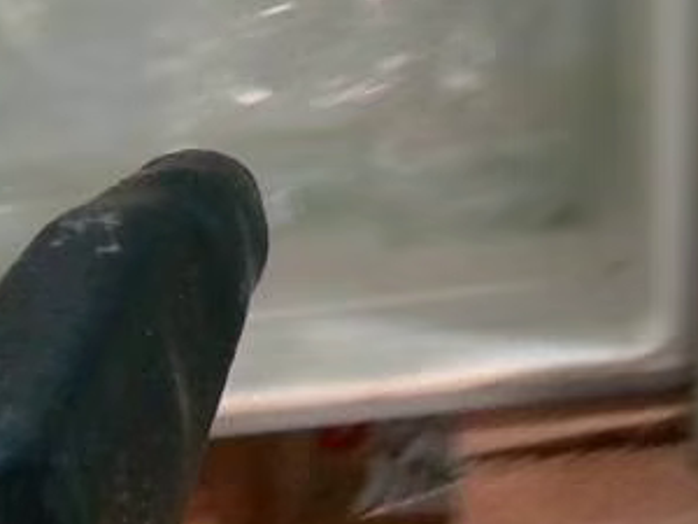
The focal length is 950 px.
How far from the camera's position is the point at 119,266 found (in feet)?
0.243

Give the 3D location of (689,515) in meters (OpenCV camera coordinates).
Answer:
(0.157, 0.117, 0.434)

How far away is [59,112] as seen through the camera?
1.561ft

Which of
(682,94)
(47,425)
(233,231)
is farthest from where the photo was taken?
(682,94)

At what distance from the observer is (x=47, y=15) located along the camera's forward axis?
0.430 m

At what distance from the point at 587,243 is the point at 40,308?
0.431m

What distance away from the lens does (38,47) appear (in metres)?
0.446

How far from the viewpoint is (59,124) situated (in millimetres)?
481

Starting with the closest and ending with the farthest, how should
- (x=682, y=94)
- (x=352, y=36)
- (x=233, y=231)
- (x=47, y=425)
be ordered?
(x=47, y=425)
(x=233, y=231)
(x=682, y=94)
(x=352, y=36)

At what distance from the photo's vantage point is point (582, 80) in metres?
0.432

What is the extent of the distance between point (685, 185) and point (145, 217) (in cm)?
30.7

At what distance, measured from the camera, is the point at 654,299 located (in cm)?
44.4

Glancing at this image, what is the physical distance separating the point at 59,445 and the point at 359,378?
15.87 inches

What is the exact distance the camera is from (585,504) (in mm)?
449

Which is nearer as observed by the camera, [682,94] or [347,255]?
[682,94]

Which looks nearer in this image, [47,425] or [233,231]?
[47,425]

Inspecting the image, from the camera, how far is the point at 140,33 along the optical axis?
43.6 centimetres

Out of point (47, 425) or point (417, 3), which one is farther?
point (417, 3)

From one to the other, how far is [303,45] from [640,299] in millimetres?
200

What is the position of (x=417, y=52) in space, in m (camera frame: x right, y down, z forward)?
(0.031, -0.096, 0.429)

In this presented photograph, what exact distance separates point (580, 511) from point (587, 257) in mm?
121

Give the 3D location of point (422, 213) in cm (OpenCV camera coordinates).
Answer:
(3.9, -2.6, 50.1)
